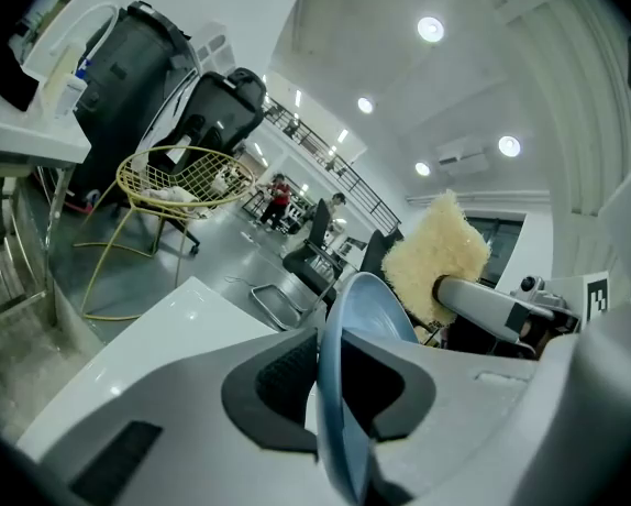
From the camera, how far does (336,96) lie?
4.389 meters

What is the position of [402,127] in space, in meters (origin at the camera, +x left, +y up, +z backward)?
(-2.808, 4.068, -4.143)

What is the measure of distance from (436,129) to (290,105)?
504.9cm

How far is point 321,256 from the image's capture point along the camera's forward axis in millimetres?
1161

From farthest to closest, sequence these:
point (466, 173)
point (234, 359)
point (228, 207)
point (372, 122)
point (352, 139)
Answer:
point (352, 139)
point (372, 122)
point (466, 173)
point (228, 207)
point (234, 359)

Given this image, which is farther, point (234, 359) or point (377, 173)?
point (377, 173)

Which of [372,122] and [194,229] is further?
[372,122]

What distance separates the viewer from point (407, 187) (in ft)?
19.549

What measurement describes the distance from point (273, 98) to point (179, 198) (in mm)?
7059

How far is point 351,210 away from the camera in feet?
19.030

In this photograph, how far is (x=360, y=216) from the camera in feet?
19.203

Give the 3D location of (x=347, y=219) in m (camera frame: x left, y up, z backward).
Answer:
(-1.186, 1.230, -5.930)

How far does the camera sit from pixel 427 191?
5.399 m

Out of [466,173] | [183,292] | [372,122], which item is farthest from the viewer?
[372,122]

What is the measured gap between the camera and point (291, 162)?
5151 millimetres

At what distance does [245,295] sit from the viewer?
122.6 cm

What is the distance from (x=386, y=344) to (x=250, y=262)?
189.3 centimetres

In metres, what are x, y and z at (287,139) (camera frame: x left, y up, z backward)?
(0.978, 3.826, -4.875)

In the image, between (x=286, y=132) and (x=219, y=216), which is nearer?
(x=219, y=216)

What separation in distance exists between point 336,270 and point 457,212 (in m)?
1.036

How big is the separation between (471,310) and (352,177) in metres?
6.376

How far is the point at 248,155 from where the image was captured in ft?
16.522

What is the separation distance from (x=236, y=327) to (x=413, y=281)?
0.303 m
